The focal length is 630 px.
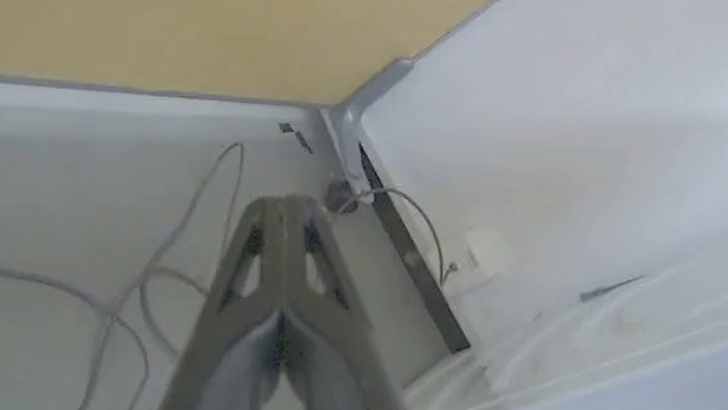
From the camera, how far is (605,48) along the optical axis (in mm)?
1032

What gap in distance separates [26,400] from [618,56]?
3.138 ft

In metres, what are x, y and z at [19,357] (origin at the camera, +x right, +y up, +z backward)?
(-0.354, -0.159, -0.612)

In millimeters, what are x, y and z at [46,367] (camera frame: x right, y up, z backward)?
(-333, -173, -628)

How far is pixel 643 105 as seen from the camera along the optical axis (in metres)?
1.006

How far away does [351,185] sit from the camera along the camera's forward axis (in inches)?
48.60

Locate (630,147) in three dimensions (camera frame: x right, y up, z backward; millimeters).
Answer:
(415, 89, -1021)

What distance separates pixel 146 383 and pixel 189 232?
0.772 feet

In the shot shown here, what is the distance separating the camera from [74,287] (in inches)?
27.42

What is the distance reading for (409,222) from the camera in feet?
4.079

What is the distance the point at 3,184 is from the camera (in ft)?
2.253

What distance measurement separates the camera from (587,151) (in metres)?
1.057

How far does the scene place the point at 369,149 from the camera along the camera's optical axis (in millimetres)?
1223

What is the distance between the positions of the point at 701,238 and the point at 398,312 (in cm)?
49.1

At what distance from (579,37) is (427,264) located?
487 mm

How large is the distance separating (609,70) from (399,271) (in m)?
0.508

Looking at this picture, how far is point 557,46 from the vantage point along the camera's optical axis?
1072 mm

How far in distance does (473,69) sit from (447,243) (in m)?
0.326
